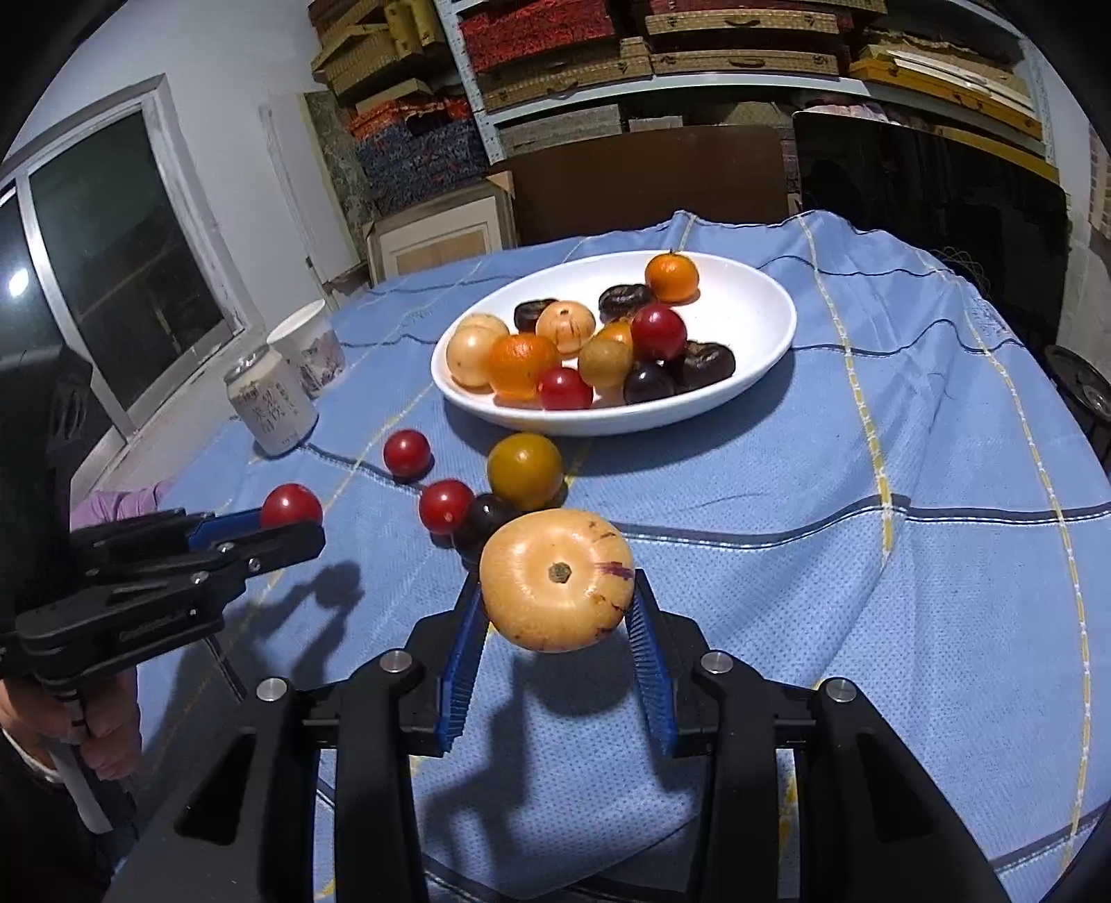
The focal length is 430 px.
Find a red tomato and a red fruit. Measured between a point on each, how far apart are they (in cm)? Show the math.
Red tomato: pixel (441, 506), depth ≈ 19.5 cm
Red fruit: pixel (564, 390), depth ≈ 22.3 cm
Gap in the image plane ≈ 8.3 cm
Depth gap = 22.3 - 19.5 = 2.8 cm
Straight-line distance = √(gap in the image plane² + depth gap²) = √(8.3² + 2.8²) = 8.8 cm
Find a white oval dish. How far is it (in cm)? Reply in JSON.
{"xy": [742, 308], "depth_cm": 28.5}
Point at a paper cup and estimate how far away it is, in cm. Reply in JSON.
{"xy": [306, 340], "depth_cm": 34.9}
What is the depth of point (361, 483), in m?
0.264
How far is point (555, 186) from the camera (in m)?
1.086
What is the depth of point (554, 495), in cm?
20.0
